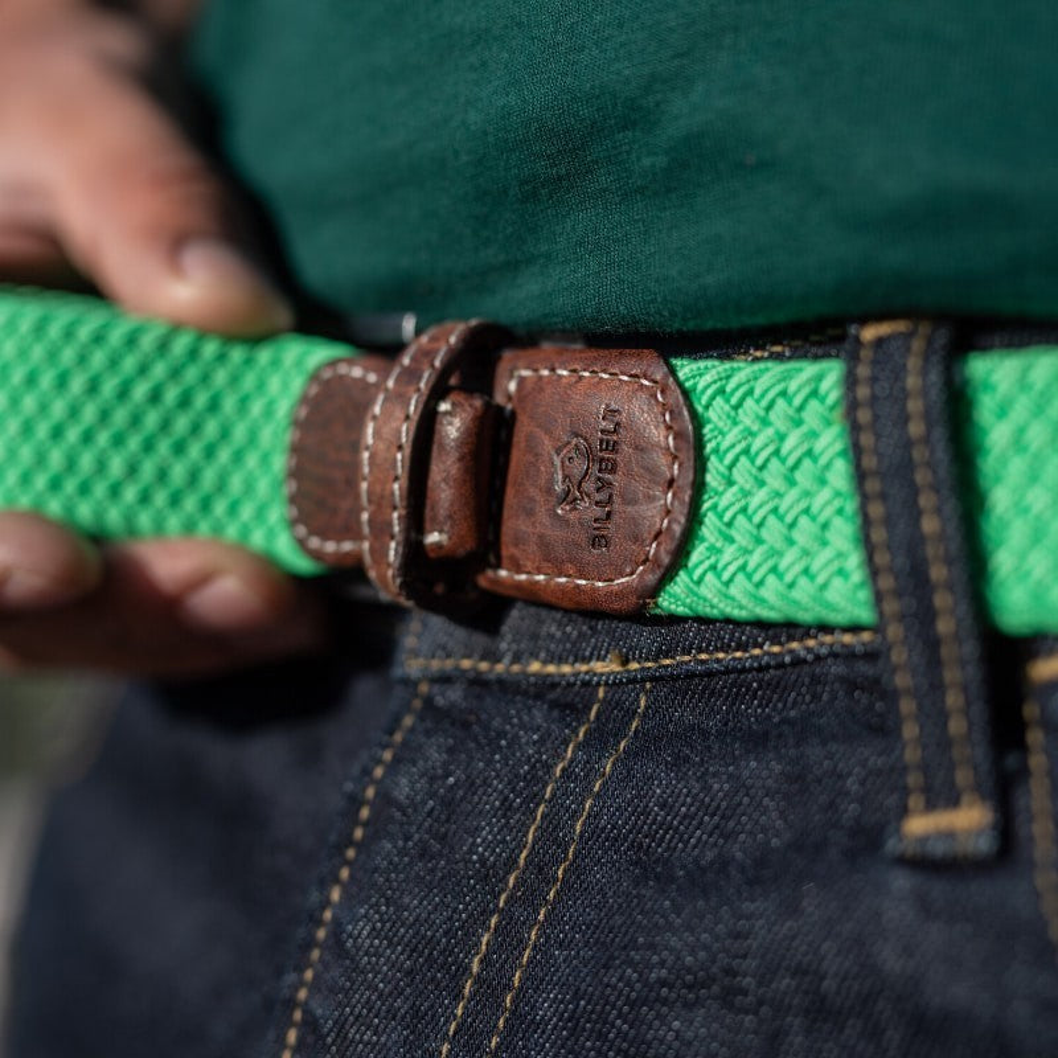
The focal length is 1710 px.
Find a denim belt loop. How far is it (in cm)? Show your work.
Pixel: (922, 587)
Opposite edges: (894, 322), (958, 857)
Span in the image = √((958 − 894)² + (857 − 322)²) = 539 px
Real span ≈ 6.9 cm
Distance from the camera = focal length × real span / span in the image = 1710 × 6.9 / 539 = 21.9 cm
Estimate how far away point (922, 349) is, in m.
0.222
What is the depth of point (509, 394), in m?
0.262
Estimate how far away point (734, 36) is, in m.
0.232
